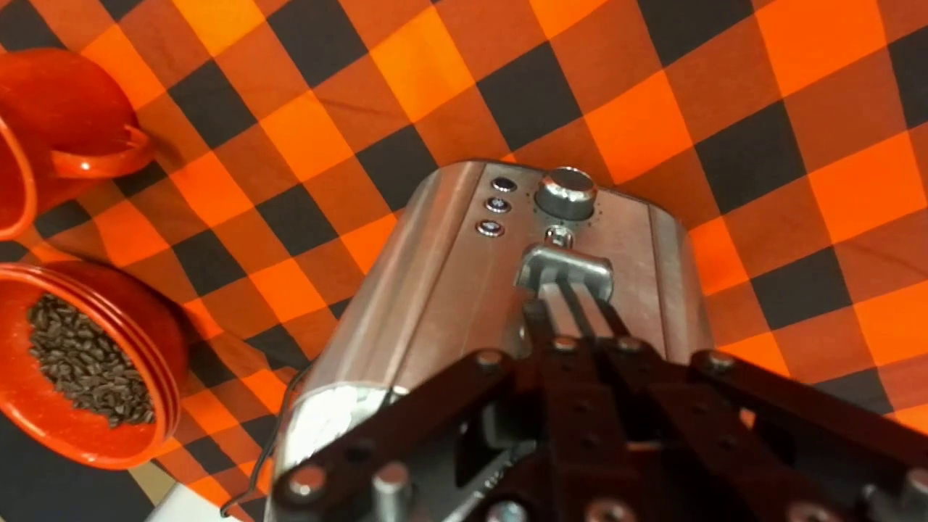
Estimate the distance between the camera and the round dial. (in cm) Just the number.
22.8

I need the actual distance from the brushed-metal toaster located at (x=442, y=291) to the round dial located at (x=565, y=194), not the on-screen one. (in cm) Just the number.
7.4

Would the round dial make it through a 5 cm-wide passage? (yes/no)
yes

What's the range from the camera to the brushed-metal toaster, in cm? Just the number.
19.1

